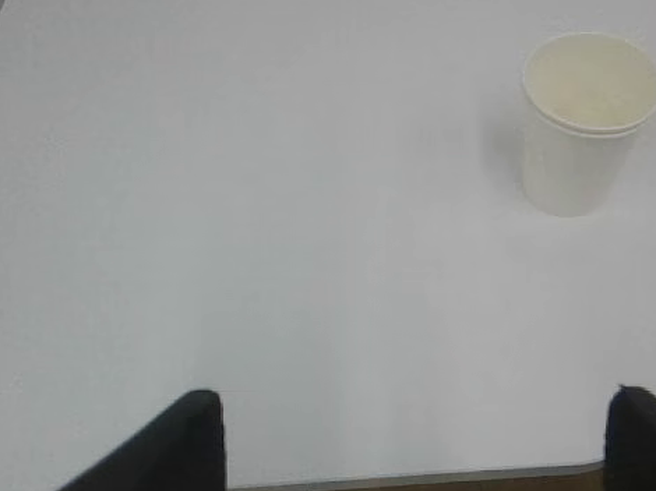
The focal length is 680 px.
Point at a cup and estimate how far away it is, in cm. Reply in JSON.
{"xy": [592, 87], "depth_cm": 40.8}
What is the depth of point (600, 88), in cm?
40.6
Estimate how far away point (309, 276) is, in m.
0.41
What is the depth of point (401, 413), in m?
0.37
